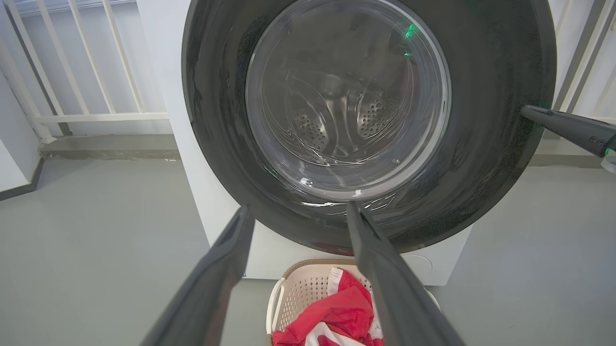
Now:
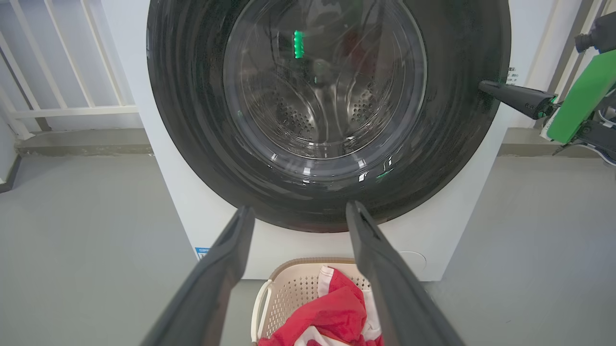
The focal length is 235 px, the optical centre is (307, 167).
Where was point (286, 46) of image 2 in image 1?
[300, 60]
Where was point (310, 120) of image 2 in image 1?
[321, 129]
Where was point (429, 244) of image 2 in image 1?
[435, 249]
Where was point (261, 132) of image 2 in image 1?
[277, 140]
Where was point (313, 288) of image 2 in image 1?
[323, 288]
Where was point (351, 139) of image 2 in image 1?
[360, 148]
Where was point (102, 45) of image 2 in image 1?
[125, 56]
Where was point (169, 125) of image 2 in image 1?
[196, 133]
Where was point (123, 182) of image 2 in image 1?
[141, 185]
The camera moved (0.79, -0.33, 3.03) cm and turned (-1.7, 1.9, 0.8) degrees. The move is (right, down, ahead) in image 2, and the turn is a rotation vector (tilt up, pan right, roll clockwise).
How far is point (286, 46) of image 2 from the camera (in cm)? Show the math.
In image 1: (300, 60)
Lens distortion: small
Without the rotation = (300, 60) rotated by (1.7, -1.9, -0.8) degrees = (290, 51)
Shift in y = 51 - 46 = 5 px, too small to triangulate
Depth by eye ≈ 31.5 cm
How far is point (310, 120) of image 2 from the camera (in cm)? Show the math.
In image 1: (321, 129)
Lens distortion: small
Without the rotation = (321, 129) rotated by (1.7, -1.9, -0.8) degrees = (313, 122)
Shift in x = 313 - 310 = 3 px, too small to triangulate
Depth by eye ≈ 37.7 cm
